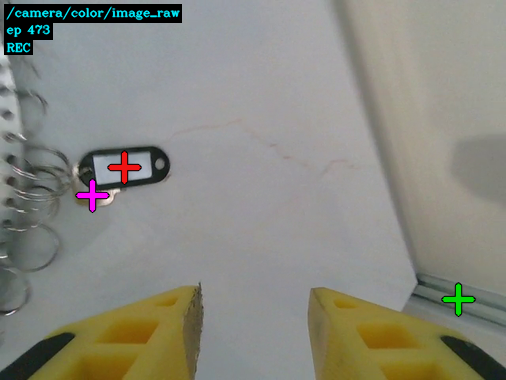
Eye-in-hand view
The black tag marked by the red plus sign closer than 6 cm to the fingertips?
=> no
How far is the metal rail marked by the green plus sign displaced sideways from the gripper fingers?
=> right 27.6 cm
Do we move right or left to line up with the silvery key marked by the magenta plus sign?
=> left
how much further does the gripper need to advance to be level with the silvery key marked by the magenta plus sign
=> 7.3 cm
